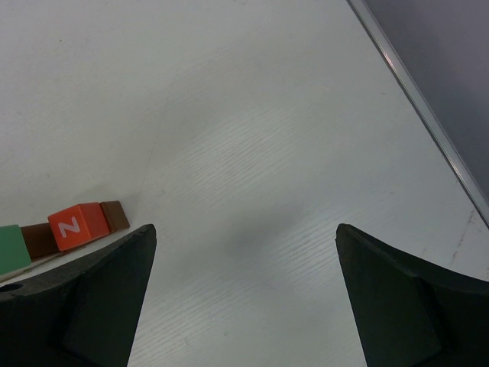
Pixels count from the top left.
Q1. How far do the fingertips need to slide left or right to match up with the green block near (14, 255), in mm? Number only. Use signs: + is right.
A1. -156

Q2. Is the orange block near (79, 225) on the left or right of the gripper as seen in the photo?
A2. left

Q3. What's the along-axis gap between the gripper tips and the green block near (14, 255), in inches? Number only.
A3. 0.4

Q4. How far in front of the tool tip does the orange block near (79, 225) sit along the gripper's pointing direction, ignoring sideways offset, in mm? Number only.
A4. 45

